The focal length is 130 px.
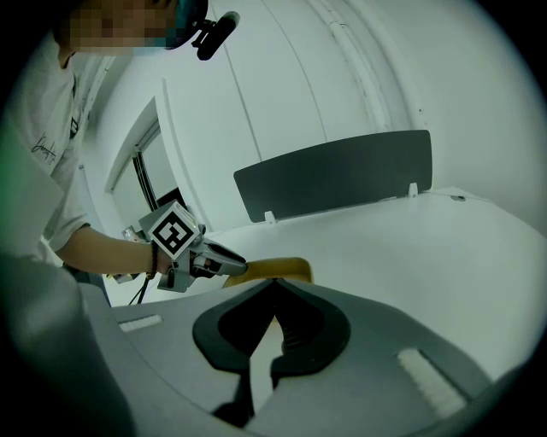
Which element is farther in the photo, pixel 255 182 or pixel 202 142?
pixel 202 142

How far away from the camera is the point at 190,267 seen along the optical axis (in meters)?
0.207

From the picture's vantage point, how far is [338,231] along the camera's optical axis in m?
0.347

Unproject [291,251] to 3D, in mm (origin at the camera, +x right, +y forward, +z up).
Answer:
(44, 341, -94)

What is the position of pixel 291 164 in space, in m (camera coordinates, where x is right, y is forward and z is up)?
(0.057, 0.430, 0.183)

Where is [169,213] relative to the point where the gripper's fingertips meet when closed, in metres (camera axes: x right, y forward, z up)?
(-0.157, 0.063, 0.057)

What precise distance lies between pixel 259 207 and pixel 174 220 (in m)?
0.373

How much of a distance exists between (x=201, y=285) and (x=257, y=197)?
1.200 ft

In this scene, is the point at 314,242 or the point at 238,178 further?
the point at 238,178

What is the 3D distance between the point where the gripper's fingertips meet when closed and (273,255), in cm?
24.7

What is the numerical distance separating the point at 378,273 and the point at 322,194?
325mm

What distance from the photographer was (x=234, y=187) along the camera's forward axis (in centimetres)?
63.7

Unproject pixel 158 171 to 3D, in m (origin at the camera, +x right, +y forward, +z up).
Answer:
(-1.078, 0.923, 0.423)

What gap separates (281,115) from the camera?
0.470m

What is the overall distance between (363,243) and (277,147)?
49.3 cm

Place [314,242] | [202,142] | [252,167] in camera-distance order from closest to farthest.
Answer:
[314,242], [252,167], [202,142]

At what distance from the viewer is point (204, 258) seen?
21.2 centimetres

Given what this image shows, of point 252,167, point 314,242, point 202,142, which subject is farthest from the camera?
point 202,142

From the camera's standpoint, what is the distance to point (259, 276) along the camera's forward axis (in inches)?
10.80

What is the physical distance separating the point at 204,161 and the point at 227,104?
0.314 metres

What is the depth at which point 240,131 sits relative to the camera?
0.526m

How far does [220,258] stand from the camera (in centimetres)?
22.9

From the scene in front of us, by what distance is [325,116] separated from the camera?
437mm

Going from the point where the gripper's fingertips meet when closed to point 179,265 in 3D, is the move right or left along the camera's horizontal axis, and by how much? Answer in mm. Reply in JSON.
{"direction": "left", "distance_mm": 148}

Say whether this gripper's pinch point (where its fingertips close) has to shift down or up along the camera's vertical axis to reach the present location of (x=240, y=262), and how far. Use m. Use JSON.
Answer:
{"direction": "down", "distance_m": 0.043}

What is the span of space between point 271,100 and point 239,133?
20.7 cm

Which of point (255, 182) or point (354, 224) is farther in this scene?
point (255, 182)
